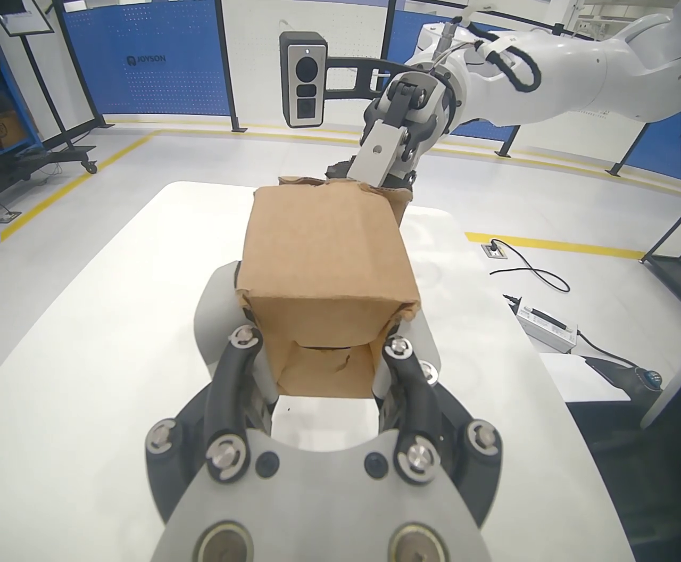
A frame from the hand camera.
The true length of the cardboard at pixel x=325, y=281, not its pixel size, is 107 millimeters.
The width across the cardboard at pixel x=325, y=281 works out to 66 millimeters.
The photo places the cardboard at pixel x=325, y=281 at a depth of 94 millimeters.
